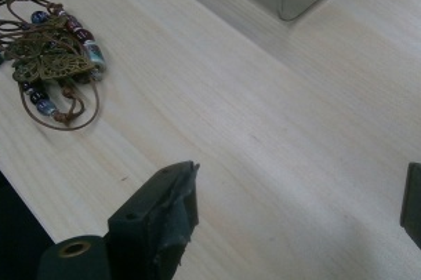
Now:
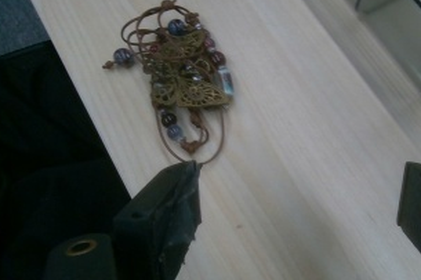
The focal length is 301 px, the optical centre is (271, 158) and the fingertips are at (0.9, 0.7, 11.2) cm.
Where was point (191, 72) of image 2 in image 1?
[56, 50]
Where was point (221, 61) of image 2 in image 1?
[87, 37]
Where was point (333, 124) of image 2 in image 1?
[206, 68]
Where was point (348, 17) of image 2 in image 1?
out of view
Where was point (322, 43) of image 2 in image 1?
[187, 6]
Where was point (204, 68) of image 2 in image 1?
[68, 43]
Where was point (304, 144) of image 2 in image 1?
[180, 91]
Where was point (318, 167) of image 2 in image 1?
[197, 108]
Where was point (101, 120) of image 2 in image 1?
out of view
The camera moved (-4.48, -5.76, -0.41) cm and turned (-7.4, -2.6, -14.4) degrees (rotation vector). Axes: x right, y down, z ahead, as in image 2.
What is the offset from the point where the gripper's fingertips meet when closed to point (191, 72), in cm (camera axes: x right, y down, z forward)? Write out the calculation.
Match in image 1: (56, 50)
Lens distortion: small
Without the rotation = (56, 50) rotated by (7.4, 2.6, 14.4) degrees = (102, -44)
Parallax in y = -44 - 72 = -116 px
Pixels from centre = -44 - 158 = -202 px
Depth = (focal length * move down - pixels from centre * move ahead) / parallax = (301 * (-5.76) - (-202) * (-0.41)) / (-116) = (-1733.76 - 82.82) / (-116) = -1816.58 / (-116) = 15.7 cm
Right of the camera = (x - centre x) * depth / focal length = (191 - 271) * 15.7 / 301 = -4.2 cm
Down from the camera = (y - centre y) * depth / focal length = (72 - 158) * 15.7 / 301 = -4.5 cm
From the fingertips = (right, down, depth) - fingertips = (-4.2, -4.5, 15.7) - (0.9, 0.7, 11.2) = (-5.1, -5.2, 4.5) cm
Between the fingers? no
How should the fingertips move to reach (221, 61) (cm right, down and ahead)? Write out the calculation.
Match in image 1: (87, 37)
Lens distortion: small
Without the rotation = (87, 37) rotated by (7.4, 2.6, 14.4) degrees = (135, -50)
Parallax in y = -50 - 61 = -111 px
Pixels from centre = -50 - 158 = -208 px
Depth = (focal length * move down - pixels from centre * move ahead) / parallax = (301 * (-5.76) - (-208) * (-0.41)) / (-111) = (-1733.76 - 85.28) / (-111) = -1819.04 / (-111) = 16.4 cm
Right of the camera = (x - centre x) * depth / focal length = (221 - 271) * 16.4 / 301 = -2.7 cm
Down from the camera = (y - centre y) * depth / focal length = (61 - 158) * 16.4 / 301 = -5.3 cm
From the fingertips = (right, down, depth) - fingertips = (-2.7, -5.3, 16.4) - (0.9, 0.7, 11.2) = (-3.6, -6.0, 5.2) cm
Between the fingers? no
